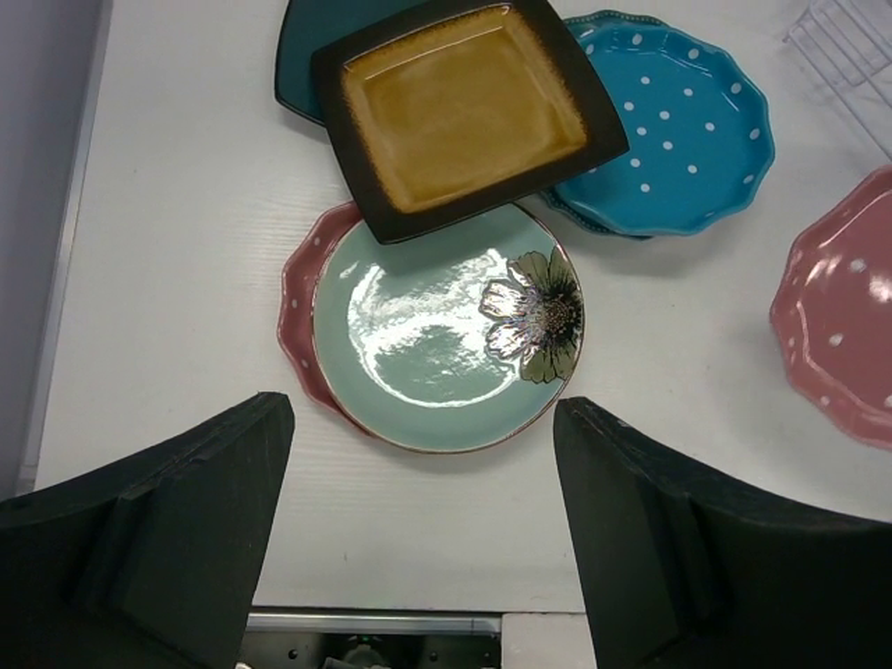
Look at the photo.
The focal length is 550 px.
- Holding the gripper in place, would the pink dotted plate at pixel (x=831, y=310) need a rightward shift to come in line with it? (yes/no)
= No
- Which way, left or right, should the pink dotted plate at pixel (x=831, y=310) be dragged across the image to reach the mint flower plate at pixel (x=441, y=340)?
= left
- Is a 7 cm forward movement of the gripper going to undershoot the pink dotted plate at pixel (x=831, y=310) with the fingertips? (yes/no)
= Yes
